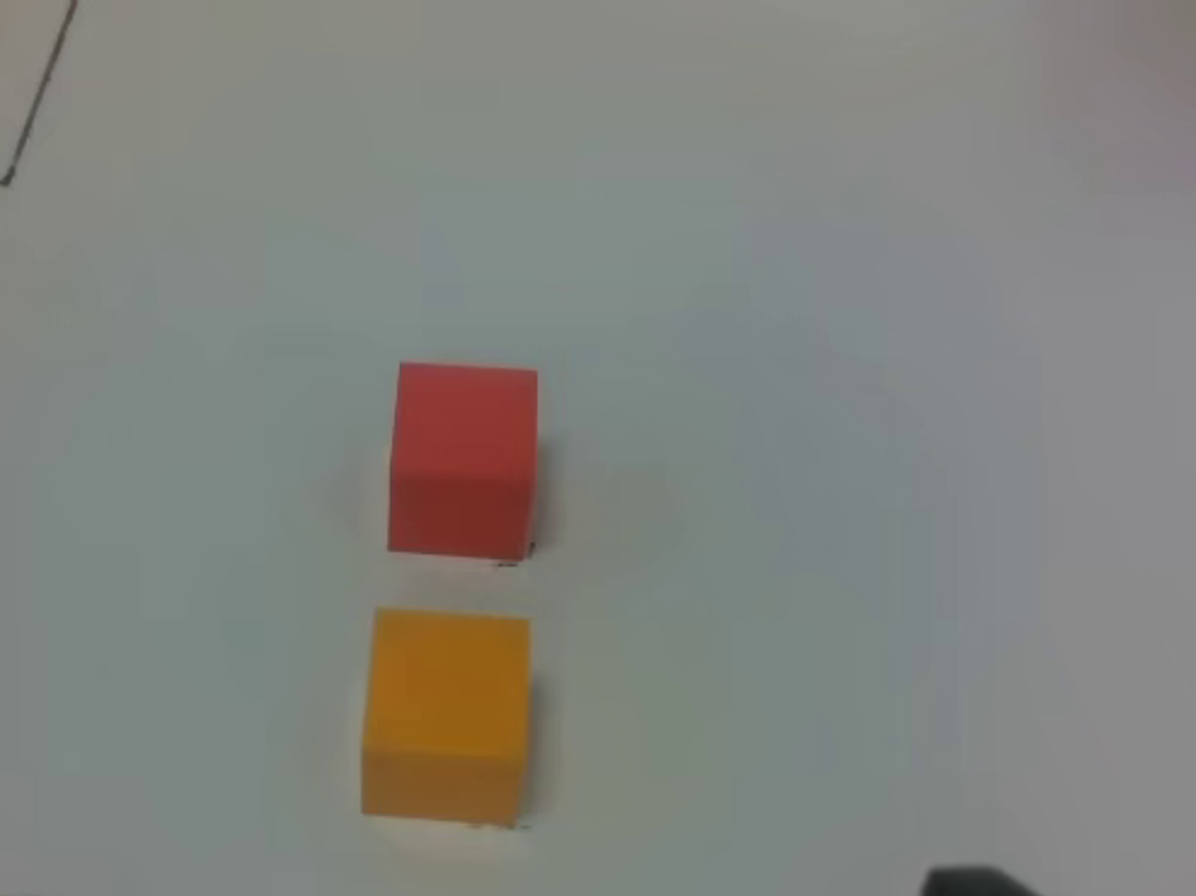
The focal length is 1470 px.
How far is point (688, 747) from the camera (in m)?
0.41
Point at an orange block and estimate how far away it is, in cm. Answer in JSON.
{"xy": [446, 732], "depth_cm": 36.3}
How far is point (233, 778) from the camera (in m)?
0.40
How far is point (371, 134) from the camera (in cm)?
54.6
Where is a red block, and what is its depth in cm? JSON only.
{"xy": [466, 422], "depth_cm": 41.7}
